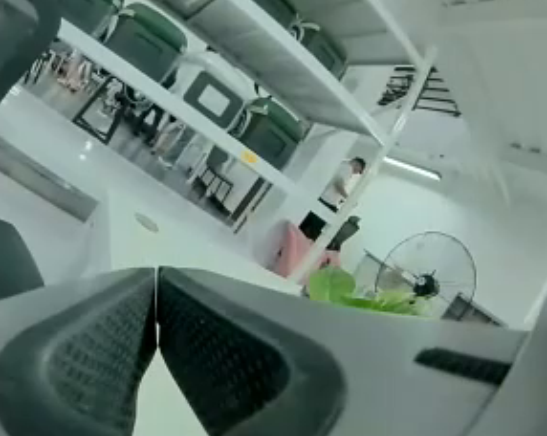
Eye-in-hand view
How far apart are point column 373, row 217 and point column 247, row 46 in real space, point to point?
527 cm.
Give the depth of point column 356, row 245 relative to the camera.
595 cm.
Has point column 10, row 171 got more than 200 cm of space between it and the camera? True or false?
False.
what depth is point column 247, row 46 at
122 cm.
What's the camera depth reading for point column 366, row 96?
187 cm.
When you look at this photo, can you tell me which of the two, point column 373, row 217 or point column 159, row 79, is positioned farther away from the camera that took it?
Point column 373, row 217.
